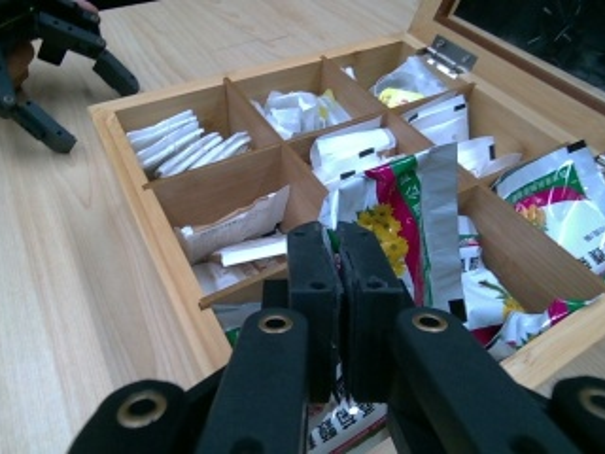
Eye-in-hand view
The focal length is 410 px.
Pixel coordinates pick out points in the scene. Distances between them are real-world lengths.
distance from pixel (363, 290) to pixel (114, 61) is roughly 0.352 metres
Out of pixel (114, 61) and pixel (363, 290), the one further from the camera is pixel (114, 61).
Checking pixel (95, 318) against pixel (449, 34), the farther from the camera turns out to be pixel (449, 34).
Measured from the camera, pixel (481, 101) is 0.258 metres away.
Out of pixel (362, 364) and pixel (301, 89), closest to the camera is pixel (362, 364).
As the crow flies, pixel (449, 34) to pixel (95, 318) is 0.287 metres.
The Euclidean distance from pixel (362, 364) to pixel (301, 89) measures 0.233 metres.
